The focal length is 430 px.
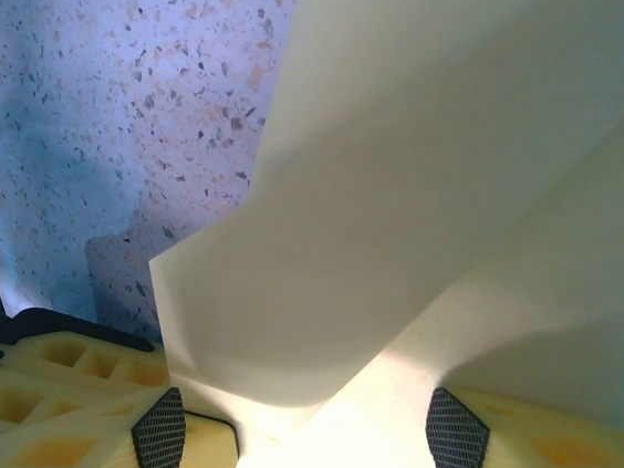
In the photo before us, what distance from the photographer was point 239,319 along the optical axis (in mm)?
99

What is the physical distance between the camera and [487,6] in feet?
0.225

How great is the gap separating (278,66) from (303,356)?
62 millimetres

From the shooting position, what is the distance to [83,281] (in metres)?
0.152

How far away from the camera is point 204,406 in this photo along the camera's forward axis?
0.112 m

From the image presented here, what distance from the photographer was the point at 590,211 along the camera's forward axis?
69 millimetres

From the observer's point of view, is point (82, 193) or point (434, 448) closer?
point (434, 448)

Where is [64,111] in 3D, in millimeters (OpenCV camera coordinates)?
(-76, -38, 131)

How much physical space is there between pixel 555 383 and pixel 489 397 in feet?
0.039

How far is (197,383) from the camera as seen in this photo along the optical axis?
0.367 feet

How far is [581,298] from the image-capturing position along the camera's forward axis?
0.238 ft

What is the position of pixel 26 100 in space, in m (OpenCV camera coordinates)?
(-0.094, -0.044, 0.140)

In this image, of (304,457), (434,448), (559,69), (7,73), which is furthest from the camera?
(7,73)

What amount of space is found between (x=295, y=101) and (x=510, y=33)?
4.1 centimetres

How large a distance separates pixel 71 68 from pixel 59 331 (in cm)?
7.6

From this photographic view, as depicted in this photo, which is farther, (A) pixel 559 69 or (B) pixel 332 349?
(B) pixel 332 349

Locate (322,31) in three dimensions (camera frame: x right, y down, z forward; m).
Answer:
(0.002, -0.038, 0.083)

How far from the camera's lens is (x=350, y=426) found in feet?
0.348

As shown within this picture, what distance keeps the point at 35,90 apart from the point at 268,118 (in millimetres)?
91

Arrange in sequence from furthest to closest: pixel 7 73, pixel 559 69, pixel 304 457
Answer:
1. pixel 7 73
2. pixel 304 457
3. pixel 559 69

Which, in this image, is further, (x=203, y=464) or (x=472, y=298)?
(x=203, y=464)

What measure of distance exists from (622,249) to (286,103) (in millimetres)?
66

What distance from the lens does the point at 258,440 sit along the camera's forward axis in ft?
0.369
